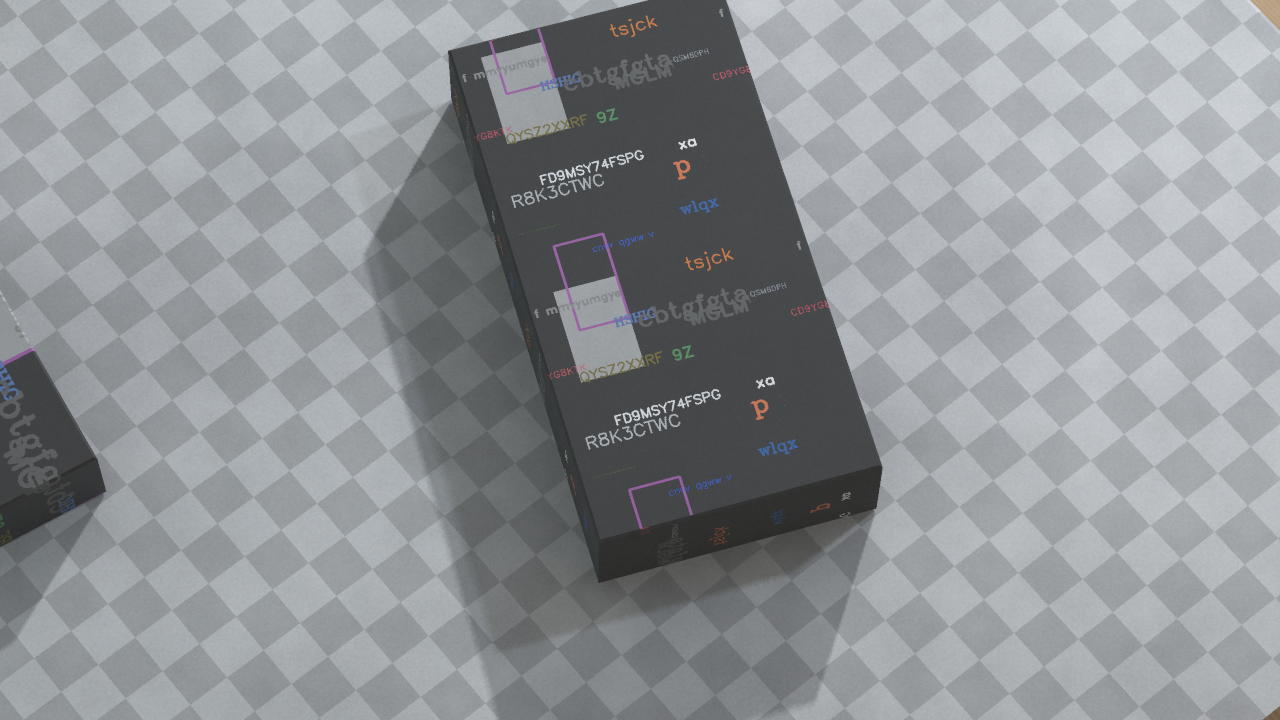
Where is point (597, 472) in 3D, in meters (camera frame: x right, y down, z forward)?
(-0.013, 0.034, 1.353)

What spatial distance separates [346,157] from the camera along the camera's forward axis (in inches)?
56.47

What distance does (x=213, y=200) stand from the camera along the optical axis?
4.685 ft

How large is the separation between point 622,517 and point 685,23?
16.9 centimetres

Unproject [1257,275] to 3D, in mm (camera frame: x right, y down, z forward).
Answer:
(196, -27, 1420)

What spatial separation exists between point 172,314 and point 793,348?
0.20 metres

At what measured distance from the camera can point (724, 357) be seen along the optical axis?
1.37 m

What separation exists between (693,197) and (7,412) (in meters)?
0.22

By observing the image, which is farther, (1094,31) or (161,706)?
(1094,31)

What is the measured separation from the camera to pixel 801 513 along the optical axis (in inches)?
54.00

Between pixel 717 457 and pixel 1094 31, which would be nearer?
pixel 717 457

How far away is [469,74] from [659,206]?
7.5 centimetres

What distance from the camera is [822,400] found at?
136.3cm

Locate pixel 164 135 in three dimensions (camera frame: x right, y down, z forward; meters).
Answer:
(-0.153, -0.072, 1.437)

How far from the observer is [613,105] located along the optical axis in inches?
55.22

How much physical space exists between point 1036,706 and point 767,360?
0.13m

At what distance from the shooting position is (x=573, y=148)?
54.99 inches

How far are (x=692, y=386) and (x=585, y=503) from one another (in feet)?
0.16

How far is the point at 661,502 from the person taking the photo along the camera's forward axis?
1.35m

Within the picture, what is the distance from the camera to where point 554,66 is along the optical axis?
140.8 centimetres
